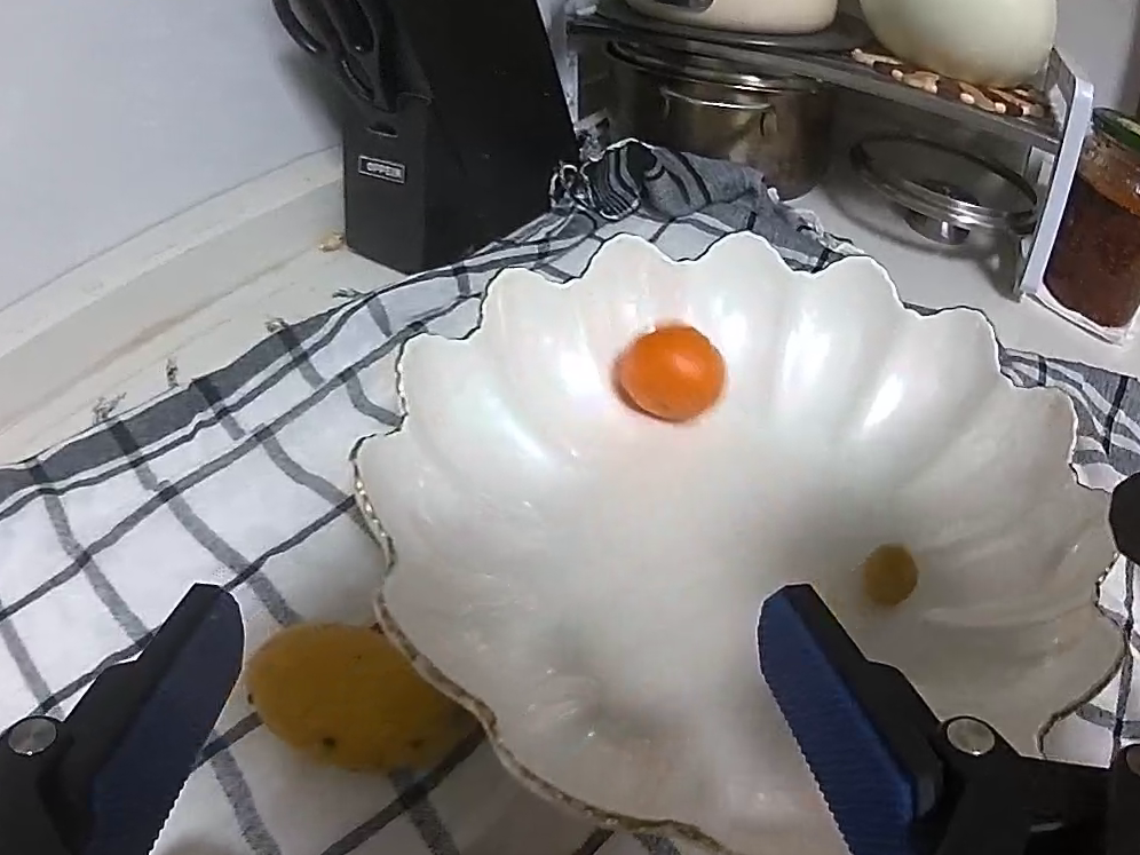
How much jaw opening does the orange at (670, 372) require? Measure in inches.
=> ~1.8 inches
